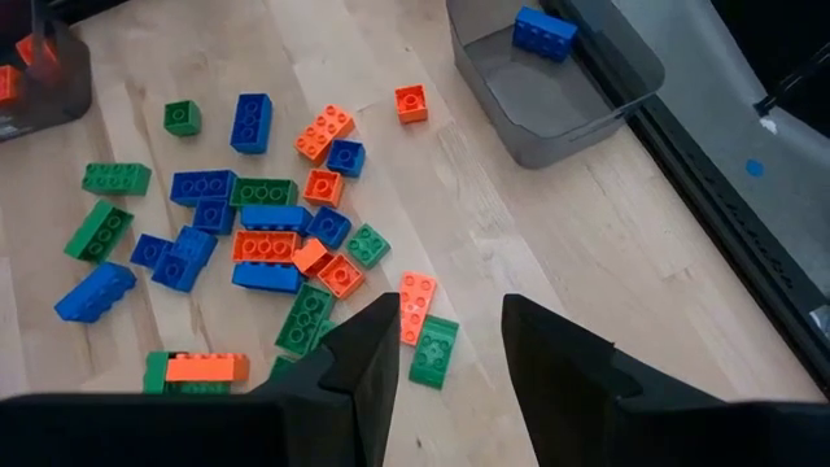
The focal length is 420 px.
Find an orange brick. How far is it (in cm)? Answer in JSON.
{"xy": [341, 276], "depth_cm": 40.7}
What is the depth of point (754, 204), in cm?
124.1
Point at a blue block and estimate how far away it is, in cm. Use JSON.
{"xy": [105, 286], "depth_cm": 41.4}
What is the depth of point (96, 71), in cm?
53.3
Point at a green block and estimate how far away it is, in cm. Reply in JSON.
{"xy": [101, 228], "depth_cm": 43.9}
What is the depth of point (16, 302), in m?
0.449
